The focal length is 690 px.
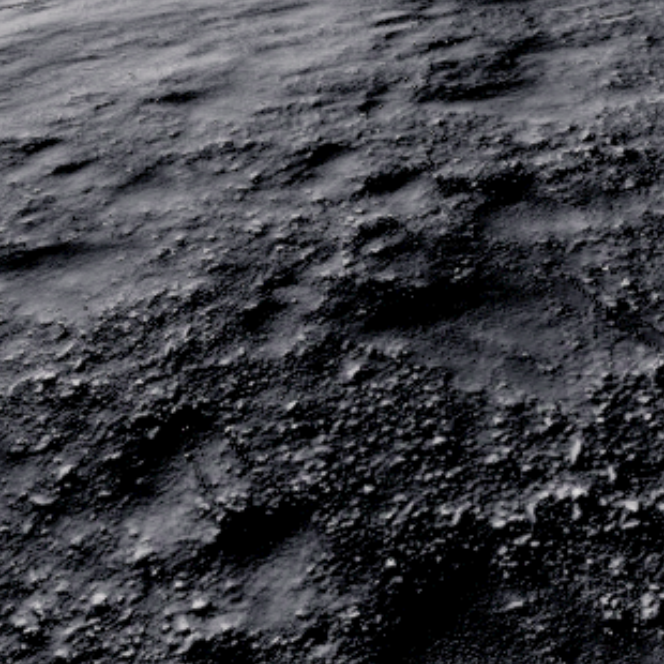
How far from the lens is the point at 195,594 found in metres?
4.35

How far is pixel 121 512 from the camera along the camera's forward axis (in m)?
4.74

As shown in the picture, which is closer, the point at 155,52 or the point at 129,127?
the point at 129,127

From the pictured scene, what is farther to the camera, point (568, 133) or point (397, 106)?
point (397, 106)

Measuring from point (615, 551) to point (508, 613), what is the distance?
0.77m

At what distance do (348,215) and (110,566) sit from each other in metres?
4.07

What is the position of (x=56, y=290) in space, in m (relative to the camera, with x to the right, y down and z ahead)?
(-2.78, -0.43, 6.54)

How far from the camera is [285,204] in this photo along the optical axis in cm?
728

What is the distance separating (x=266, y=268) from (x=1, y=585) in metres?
3.48

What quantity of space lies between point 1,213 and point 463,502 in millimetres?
6219

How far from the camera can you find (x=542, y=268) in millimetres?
6241

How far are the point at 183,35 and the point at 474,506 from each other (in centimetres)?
1071

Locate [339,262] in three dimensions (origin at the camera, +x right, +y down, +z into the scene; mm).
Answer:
(37, -673, 6480)

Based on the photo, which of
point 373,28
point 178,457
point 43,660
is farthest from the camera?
point 373,28

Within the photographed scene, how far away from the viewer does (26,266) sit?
271 inches

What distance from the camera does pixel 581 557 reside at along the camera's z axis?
4.47m

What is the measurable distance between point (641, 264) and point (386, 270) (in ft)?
6.81

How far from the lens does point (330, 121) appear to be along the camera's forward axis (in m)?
8.65

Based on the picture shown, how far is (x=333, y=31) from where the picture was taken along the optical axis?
11.4 meters

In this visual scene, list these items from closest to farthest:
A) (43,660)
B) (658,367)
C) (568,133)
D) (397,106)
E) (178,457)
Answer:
1. (43,660)
2. (178,457)
3. (658,367)
4. (568,133)
5. (397,106)

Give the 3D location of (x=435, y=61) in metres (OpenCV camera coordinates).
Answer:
(1.44, -3.91, 9.87)

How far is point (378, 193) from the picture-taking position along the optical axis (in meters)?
7.26

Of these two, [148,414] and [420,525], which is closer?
[420,525]
